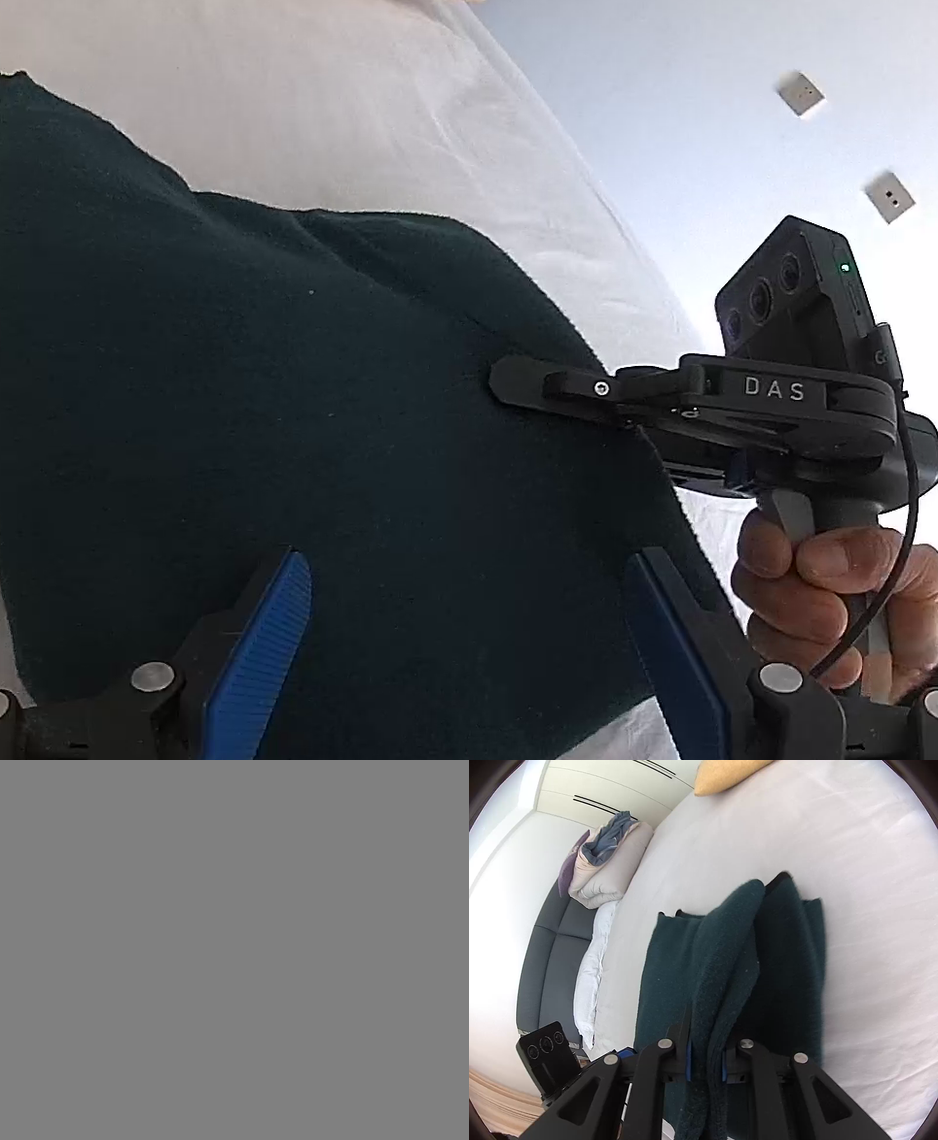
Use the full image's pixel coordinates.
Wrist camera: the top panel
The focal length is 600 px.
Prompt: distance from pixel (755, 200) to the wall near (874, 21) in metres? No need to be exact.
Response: 0.8

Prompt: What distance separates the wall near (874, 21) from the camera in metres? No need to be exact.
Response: 1.3

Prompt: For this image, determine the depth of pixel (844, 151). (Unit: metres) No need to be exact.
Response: 1.4

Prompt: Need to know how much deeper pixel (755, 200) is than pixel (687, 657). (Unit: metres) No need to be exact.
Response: 1.5

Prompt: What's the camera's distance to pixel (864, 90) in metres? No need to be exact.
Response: 1.3

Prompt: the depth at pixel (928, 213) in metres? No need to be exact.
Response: 1.3

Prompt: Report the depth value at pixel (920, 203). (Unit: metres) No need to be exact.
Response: 1.3

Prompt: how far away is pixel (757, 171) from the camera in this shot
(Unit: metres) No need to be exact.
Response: 1.6

